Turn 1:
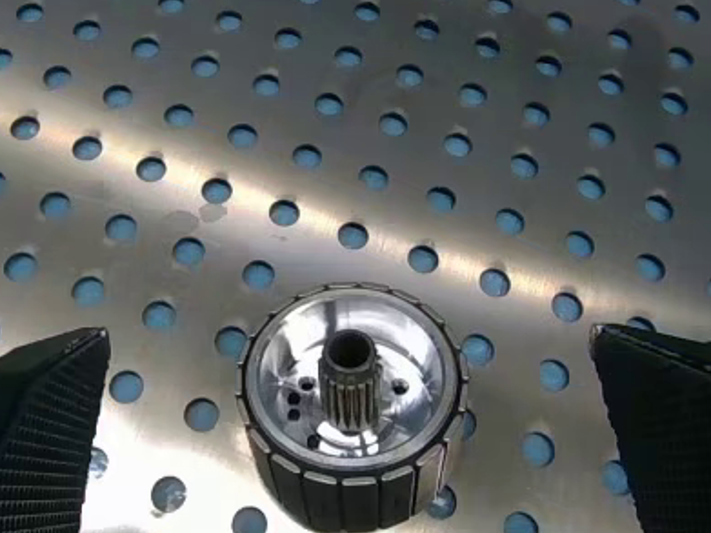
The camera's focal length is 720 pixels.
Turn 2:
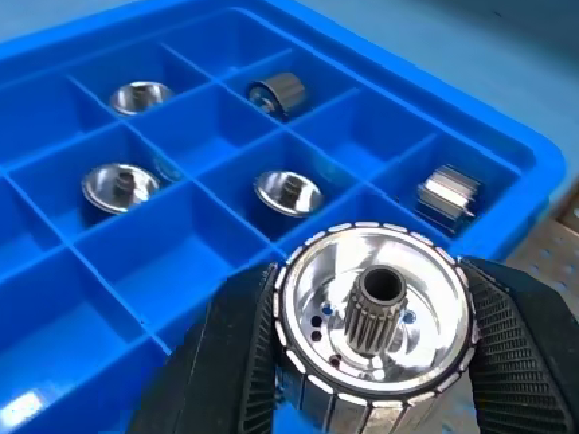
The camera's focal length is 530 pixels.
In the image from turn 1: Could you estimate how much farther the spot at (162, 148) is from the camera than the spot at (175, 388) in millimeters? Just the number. 29
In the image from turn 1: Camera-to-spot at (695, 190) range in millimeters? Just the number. 222
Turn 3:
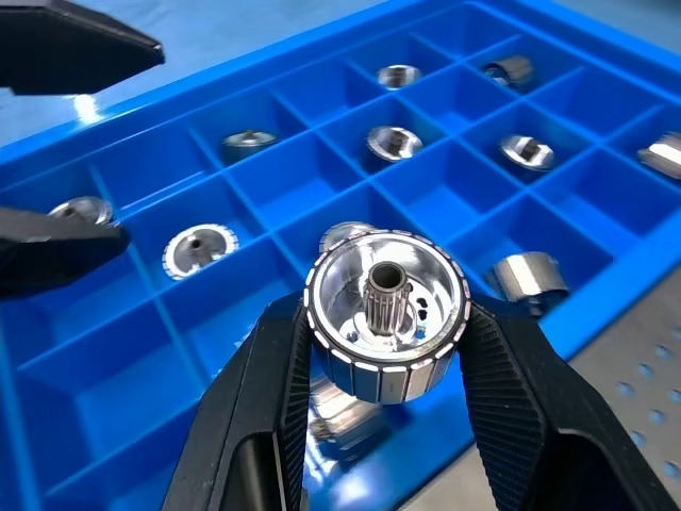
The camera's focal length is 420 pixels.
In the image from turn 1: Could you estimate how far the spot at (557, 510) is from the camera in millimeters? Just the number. 174
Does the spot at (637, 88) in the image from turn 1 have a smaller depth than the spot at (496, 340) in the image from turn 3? Nope
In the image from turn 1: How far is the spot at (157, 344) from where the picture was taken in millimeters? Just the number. 180
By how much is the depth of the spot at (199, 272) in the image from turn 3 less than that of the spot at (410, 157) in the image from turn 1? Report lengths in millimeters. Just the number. 41
